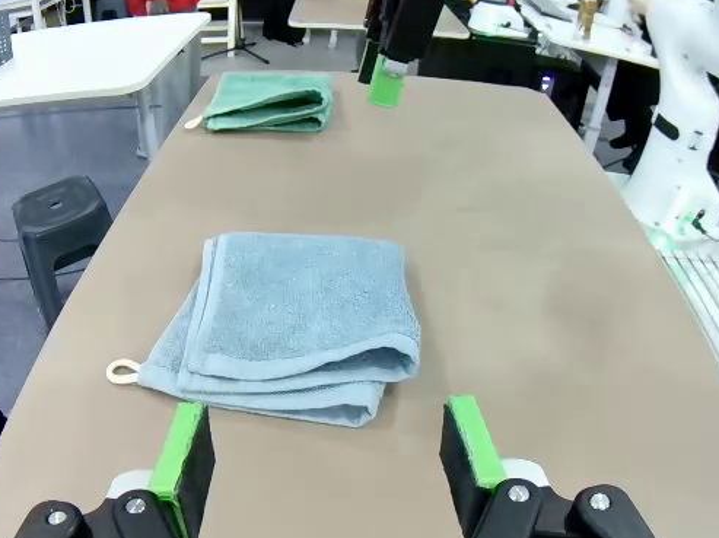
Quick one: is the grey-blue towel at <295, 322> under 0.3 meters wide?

yes

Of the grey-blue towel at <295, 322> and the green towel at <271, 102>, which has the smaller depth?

the grey-blue towel

